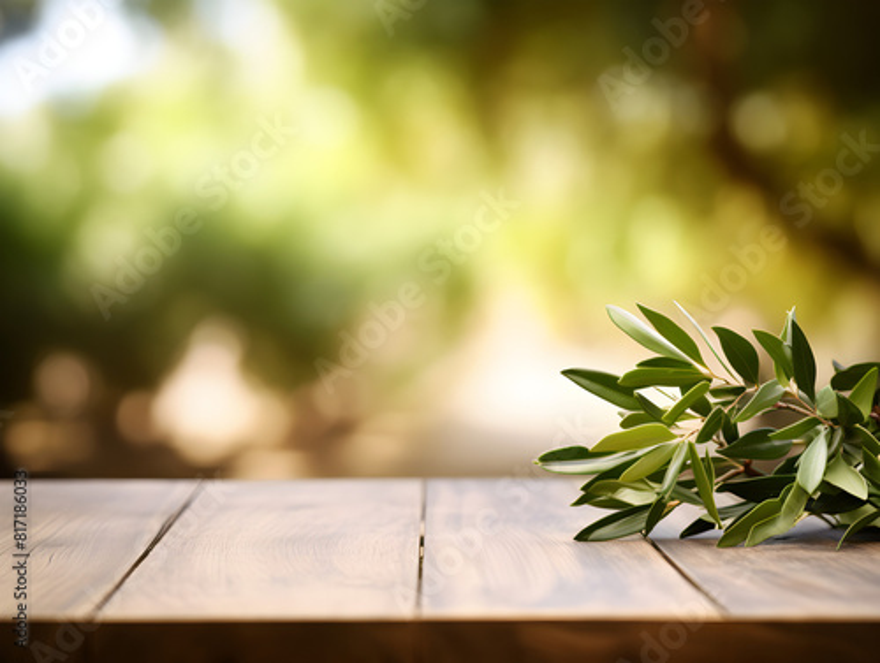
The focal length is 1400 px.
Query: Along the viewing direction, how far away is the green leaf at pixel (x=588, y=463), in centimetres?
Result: 70.6
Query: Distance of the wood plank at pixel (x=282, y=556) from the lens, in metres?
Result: 0.683
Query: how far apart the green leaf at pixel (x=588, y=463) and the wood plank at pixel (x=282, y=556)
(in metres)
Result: 0.160
